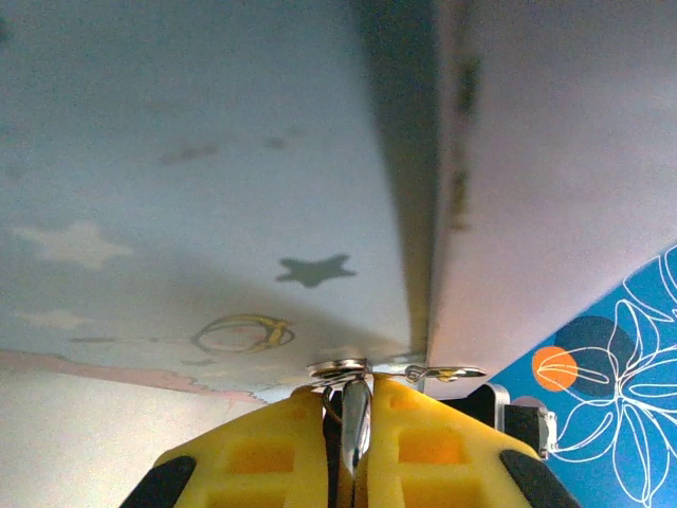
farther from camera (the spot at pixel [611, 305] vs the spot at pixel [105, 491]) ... The spot at pixel [611, 305].
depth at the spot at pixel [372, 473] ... 6 cm.
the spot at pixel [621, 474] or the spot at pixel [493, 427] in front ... The spot at pixel [493, 427].
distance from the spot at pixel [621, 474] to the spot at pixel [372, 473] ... 67 cm.
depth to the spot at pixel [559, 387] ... 58 cm.
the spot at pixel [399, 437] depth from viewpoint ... 7 cm.
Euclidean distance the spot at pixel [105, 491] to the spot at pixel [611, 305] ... 66 cm.
